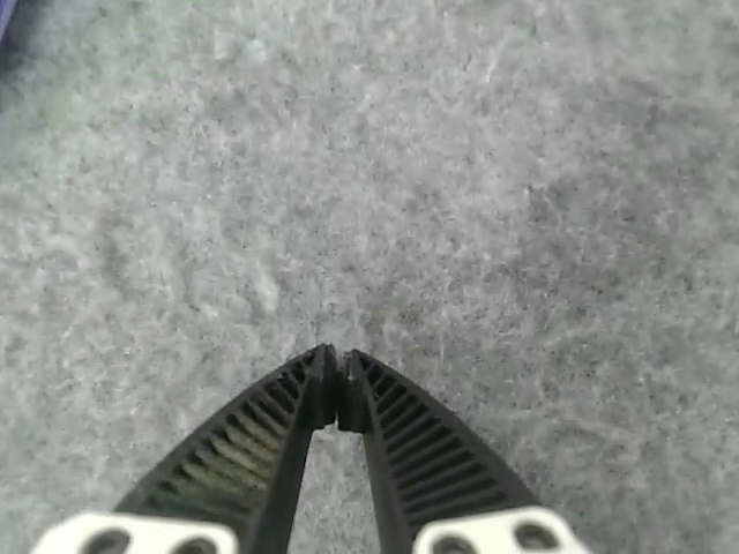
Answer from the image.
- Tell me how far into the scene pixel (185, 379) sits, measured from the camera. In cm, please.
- 14.1 centimeters
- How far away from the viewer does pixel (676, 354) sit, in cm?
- 14.0 centimeters
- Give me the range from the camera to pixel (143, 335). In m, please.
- 0.143 meters
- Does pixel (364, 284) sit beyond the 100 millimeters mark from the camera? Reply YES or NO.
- YES
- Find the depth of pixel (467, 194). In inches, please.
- 5.8 inches
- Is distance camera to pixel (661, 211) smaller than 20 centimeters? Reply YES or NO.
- YES
